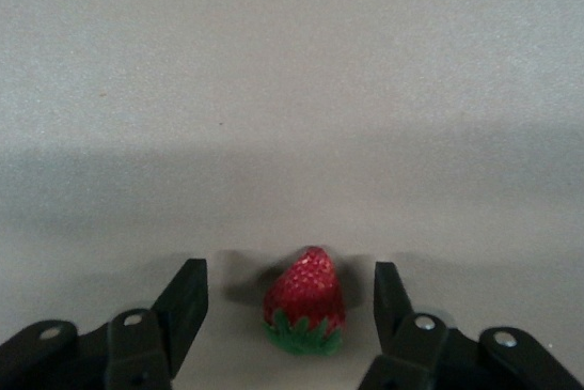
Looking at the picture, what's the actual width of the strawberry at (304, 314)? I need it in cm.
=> 2.8
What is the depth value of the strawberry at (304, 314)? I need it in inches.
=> 5.5
